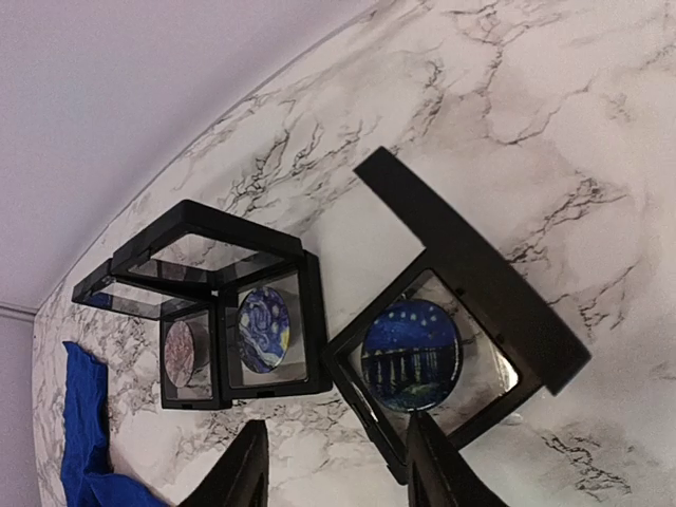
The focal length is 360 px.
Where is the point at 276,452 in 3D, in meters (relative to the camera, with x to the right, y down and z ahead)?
(-0.028, 0.106, 0.170)

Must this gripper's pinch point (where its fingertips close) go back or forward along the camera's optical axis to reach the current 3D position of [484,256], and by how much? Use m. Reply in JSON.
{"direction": "back", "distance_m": 0.027}

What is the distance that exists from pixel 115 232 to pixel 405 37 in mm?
360

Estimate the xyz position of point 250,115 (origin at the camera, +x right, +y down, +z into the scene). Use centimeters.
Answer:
(-5.9, -10.2, 25.9)

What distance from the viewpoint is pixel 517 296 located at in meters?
0.06

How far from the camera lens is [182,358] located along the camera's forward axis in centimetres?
21.0

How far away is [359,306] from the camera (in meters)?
0.16

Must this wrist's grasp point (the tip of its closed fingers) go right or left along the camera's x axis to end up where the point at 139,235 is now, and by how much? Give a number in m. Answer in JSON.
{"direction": "left", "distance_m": 0.082}

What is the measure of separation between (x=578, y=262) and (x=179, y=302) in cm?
21.5

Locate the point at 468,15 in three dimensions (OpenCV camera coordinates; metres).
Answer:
(0.079, -0.133, 0.167)

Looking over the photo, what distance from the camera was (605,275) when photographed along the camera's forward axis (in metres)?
0.11

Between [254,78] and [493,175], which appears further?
[254,78]

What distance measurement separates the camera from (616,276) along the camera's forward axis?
104 millimetres

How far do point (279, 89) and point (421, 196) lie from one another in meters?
0.21

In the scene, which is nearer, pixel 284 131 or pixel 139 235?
pixel 139 235

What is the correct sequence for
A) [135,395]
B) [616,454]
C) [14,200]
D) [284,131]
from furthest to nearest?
[14,200], [135,395], [284,131], [616,454]

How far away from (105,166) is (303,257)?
0.30 meters

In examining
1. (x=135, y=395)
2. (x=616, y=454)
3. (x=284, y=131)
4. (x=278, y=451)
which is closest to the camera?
(x=616, y=454)

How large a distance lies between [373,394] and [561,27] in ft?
0.64

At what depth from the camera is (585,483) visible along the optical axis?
0.09m

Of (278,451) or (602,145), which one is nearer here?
(602,145)

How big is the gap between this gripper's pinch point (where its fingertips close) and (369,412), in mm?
51

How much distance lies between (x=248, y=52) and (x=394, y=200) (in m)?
0.25

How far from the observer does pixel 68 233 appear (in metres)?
0.44

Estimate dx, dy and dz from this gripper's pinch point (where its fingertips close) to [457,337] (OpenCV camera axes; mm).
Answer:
(44, -21, 27)

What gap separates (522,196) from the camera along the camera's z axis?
0.13 m

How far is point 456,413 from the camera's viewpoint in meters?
0.12
